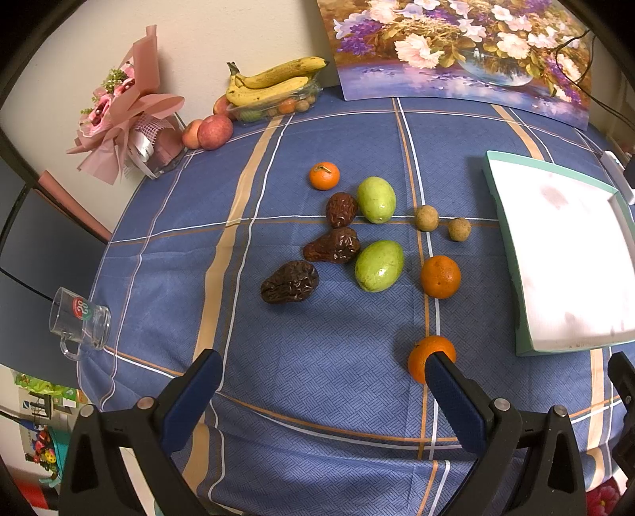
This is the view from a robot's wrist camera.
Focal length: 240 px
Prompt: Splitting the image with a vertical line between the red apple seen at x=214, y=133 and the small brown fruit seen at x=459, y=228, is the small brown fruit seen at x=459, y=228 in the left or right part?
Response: Right

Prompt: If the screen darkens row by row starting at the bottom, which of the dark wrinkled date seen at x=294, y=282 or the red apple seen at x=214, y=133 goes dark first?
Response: The dark wrinkled date

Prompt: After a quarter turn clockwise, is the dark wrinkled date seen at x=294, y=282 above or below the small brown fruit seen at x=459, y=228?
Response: Above

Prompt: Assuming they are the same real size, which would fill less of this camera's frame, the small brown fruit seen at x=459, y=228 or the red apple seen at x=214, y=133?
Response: The red apple

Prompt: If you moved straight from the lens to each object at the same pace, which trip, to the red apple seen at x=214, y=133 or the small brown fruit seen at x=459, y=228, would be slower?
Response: The red apple

